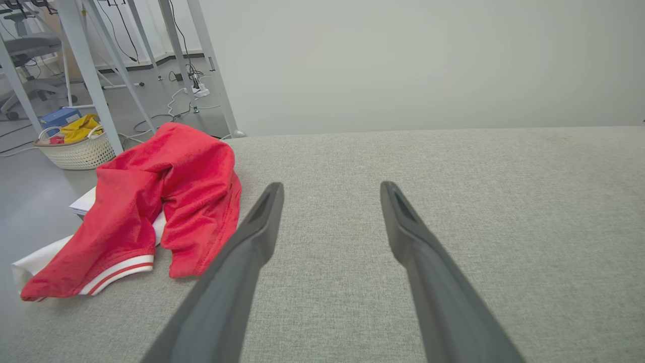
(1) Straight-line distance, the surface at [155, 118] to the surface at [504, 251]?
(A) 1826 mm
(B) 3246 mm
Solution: A
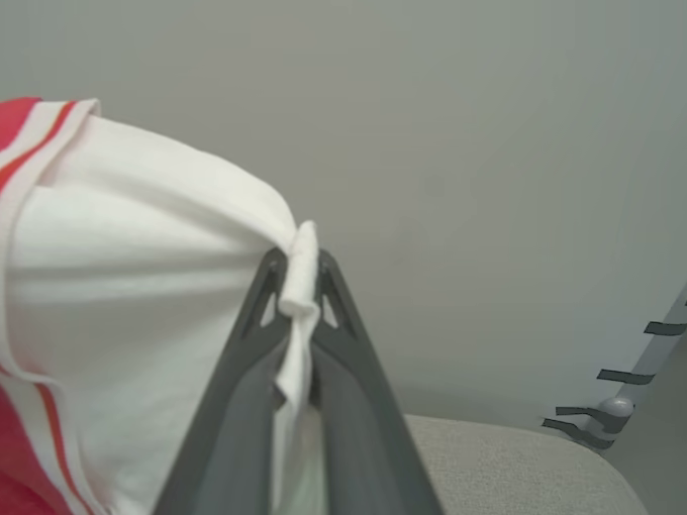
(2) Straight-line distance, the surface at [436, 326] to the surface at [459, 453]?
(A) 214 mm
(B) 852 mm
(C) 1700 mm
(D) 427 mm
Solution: A
